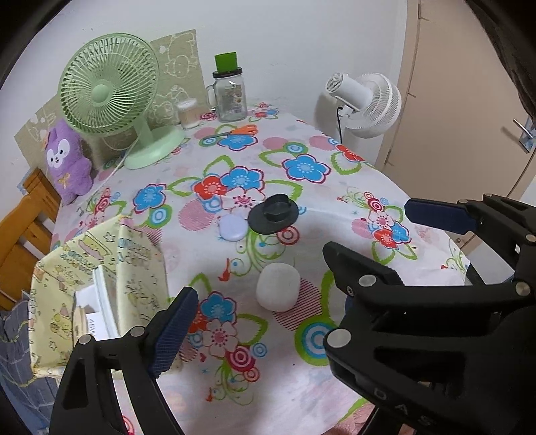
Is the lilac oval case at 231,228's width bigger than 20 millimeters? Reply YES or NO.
YES
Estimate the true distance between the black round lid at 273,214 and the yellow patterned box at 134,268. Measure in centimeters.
approximately 17.7 centimeters
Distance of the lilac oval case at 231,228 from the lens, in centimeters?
approximately 26.6 centimeters
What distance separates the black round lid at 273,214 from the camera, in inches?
approximately 10.5 inches
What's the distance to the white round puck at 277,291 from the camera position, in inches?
approximately 8.2 inches
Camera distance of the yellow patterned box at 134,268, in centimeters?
approximately 15.9 centimeters
